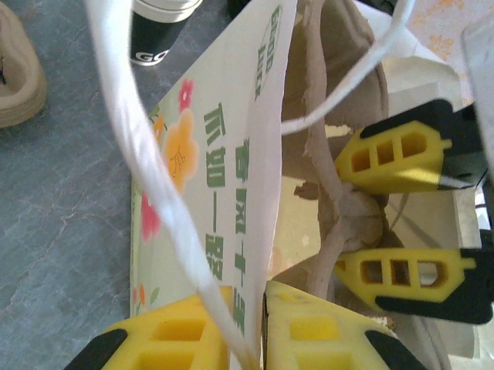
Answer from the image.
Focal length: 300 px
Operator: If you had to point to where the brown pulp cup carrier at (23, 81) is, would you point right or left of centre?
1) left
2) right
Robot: 1
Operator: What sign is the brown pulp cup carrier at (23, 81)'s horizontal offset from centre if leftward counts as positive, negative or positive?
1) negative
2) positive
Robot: 2
